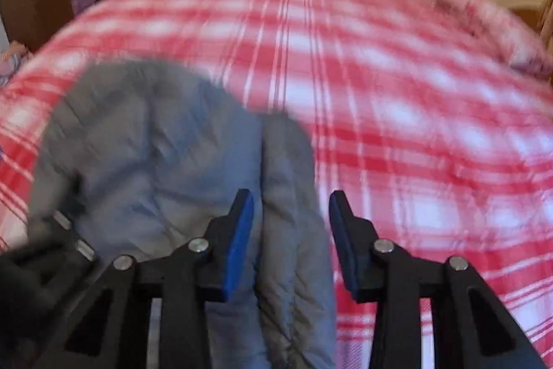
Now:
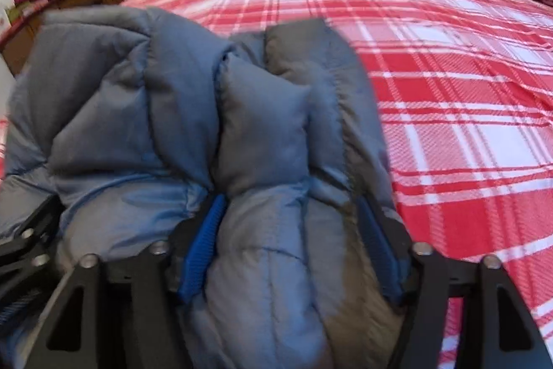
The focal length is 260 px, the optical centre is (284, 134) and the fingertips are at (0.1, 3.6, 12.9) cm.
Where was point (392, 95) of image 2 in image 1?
[359, 163]
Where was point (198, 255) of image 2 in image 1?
[238, 251]
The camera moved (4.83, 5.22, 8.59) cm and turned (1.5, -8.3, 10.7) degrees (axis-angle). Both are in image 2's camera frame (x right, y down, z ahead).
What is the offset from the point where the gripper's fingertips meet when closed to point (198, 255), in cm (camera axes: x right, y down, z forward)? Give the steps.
Same point in image 1: (238, 251)
Lens distortion: too large to triangulate
Depth by eye ≈ 8.1 cm
Right of the camera ≈ -3.0 cm
Down from the camera ≈ 4.3 cm
From the fingertips = (right, down, depth) - fingertips = (-3.0, 4.3, 8.1) - (0.1, 3.6, 12.9) = (-3.1, 0.7, -4.8) cm
Between the fingers? maybe
